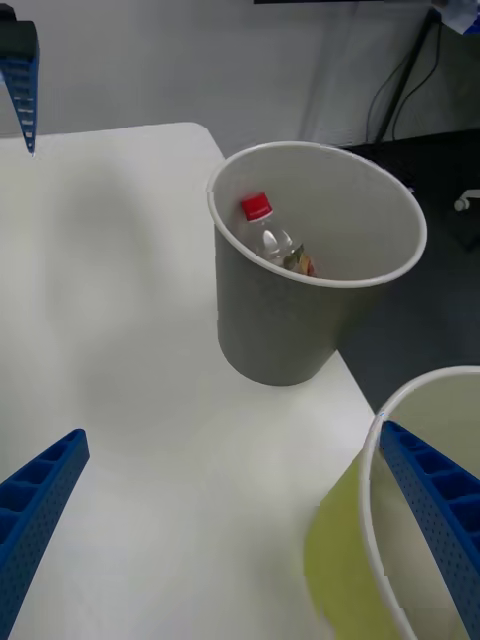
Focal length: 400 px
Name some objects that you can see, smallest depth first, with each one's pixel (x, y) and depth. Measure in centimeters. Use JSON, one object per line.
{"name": "yellow trash bin", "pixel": [370, 569], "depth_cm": 20.1}
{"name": "clear plastic bottle", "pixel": [262, 232], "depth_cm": 43.7}
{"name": "gray trash bin", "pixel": [362, 229], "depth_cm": 45.7}

